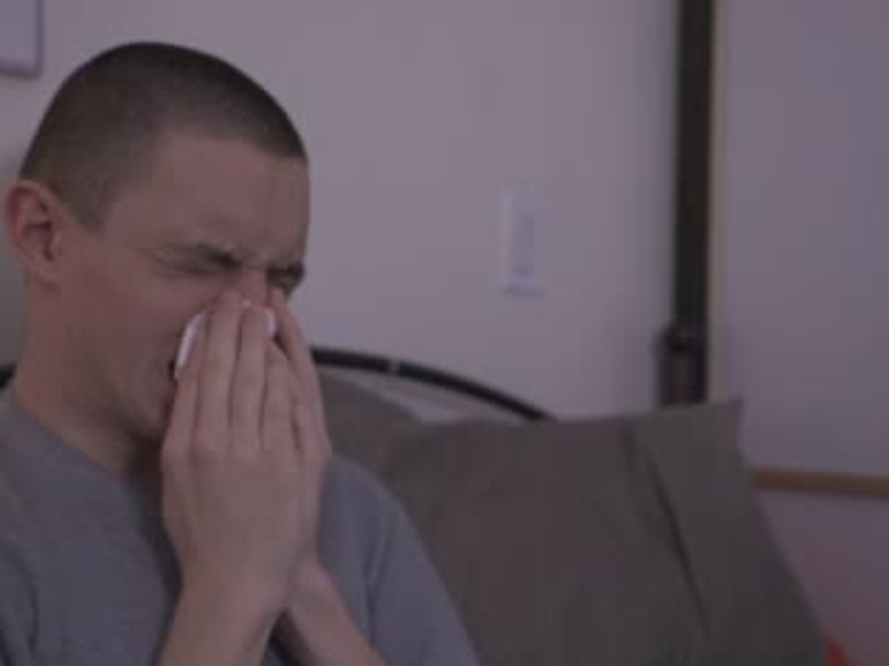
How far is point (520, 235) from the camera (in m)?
1.815
